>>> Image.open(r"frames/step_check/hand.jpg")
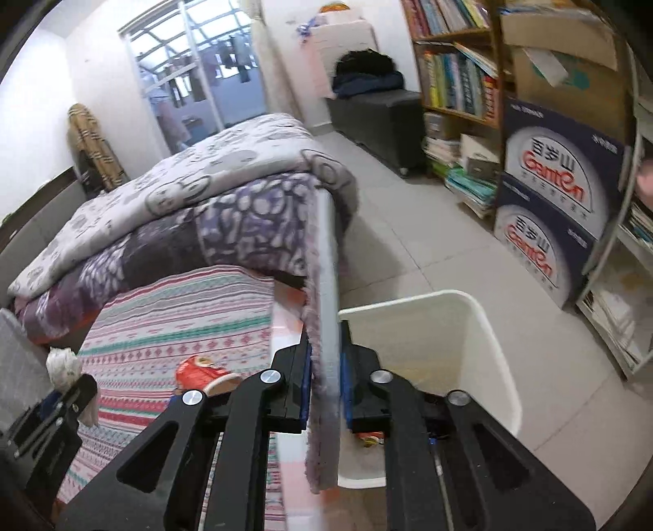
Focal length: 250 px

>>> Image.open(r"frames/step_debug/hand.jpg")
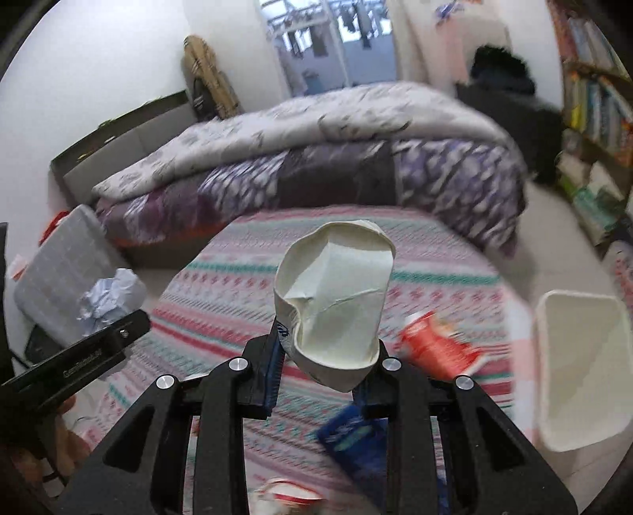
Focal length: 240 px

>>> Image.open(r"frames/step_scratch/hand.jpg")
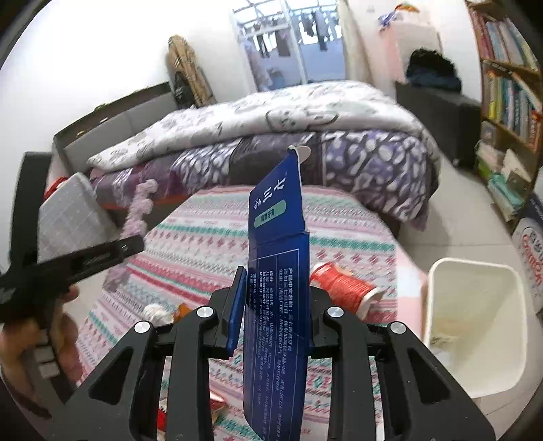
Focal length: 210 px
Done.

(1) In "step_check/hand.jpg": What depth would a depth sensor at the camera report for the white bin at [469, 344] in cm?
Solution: I'd estimate 31.1 cm.
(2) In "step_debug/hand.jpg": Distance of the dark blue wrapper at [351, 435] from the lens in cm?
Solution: Its depth is about 15.9 cm.
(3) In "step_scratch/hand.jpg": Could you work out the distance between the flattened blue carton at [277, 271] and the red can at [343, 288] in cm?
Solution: My estimate is 17.0 cm.
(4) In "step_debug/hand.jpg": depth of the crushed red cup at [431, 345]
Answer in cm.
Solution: Close to 20.8 cm.
